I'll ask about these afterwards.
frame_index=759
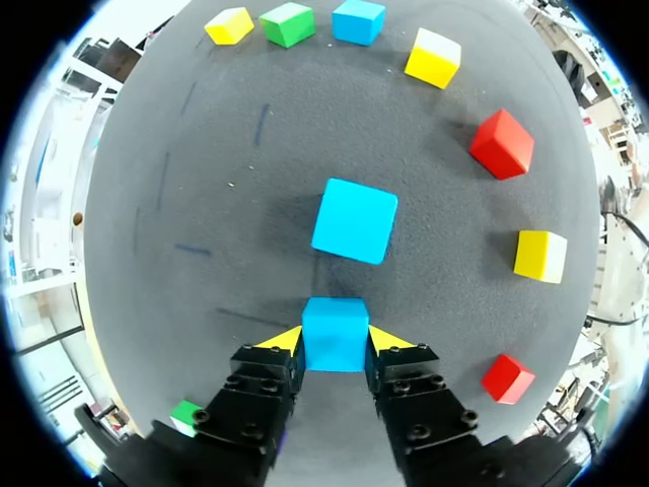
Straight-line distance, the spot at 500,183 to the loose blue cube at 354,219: 11cm.
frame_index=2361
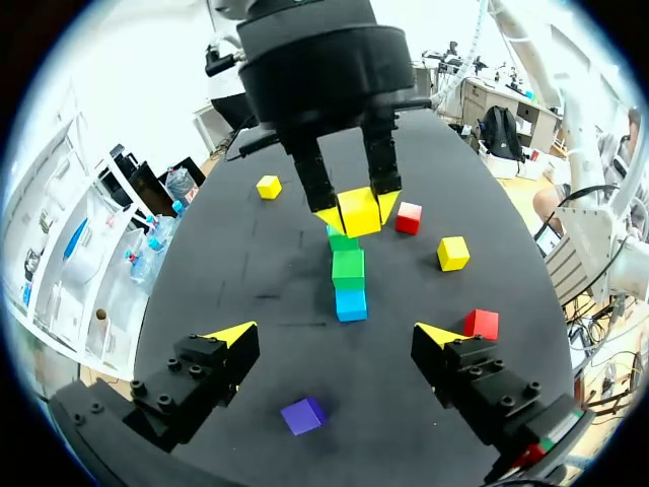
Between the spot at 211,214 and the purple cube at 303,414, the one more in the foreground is the purple cube at 303,414.
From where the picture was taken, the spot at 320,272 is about 27cm away.
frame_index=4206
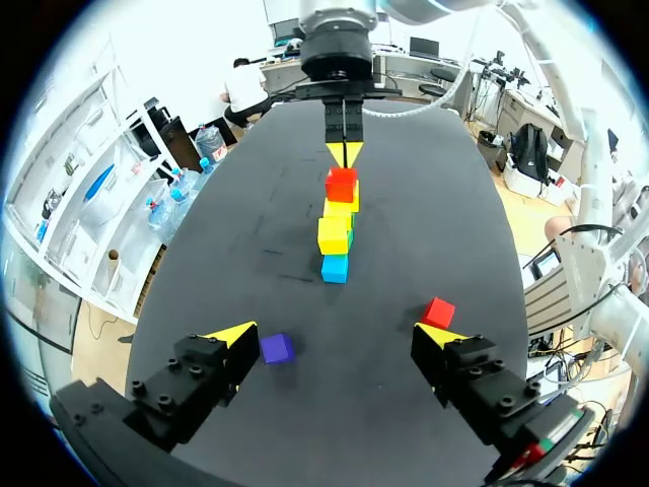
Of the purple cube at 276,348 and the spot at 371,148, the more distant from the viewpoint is the spot at 371,148.
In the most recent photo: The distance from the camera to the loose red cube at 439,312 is 23cm.
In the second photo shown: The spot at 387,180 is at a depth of 15cm.
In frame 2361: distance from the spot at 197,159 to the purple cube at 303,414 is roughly 301cm
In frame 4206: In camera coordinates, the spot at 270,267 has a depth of 31cm.
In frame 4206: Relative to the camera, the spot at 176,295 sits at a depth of 30cm.
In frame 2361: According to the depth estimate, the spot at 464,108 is 143cm from the camera.
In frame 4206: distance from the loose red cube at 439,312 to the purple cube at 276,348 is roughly 20cm
